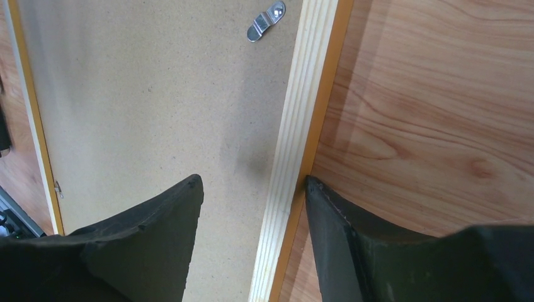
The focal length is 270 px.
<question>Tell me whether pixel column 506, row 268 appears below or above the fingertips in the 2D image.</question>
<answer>below</answer>
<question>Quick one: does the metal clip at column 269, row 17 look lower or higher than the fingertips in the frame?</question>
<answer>higher</answer>
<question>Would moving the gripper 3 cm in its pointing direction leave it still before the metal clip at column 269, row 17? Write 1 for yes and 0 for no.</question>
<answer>1</answer>
